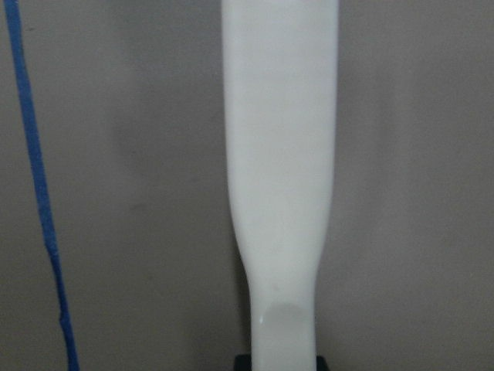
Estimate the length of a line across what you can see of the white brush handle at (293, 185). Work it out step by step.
Actual size ≈ 4.3 cm
Edges: (228, 185), (331, 185)
Size in the image = 331 - 228 = 103 px
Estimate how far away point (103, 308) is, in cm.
28.6
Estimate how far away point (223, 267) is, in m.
0.280
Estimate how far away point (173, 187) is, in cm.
26.9
